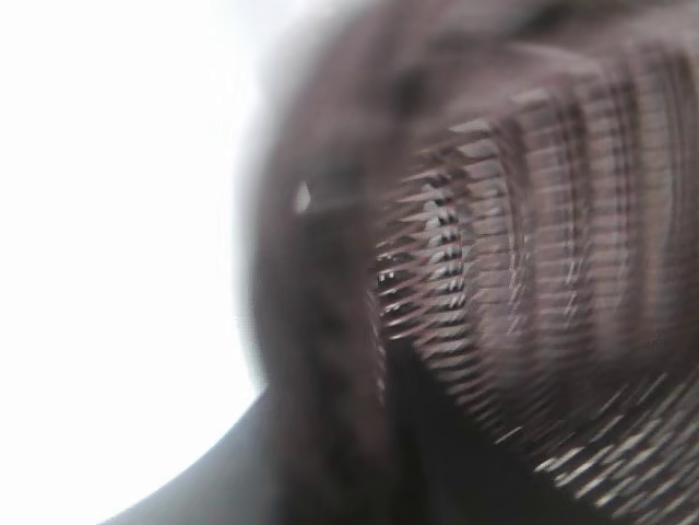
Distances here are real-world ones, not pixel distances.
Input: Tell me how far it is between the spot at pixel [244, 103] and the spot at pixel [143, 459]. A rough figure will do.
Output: 12 cm.
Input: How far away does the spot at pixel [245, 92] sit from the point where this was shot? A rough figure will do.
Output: 16 cm.
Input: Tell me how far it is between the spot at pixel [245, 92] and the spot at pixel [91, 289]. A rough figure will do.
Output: 7 cm.
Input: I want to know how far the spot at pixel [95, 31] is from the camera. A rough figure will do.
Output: 15 cm.
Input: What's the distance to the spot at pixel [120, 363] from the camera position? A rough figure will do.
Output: 18 cm.
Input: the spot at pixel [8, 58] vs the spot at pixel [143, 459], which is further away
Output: The spot at pixel [143, 459].
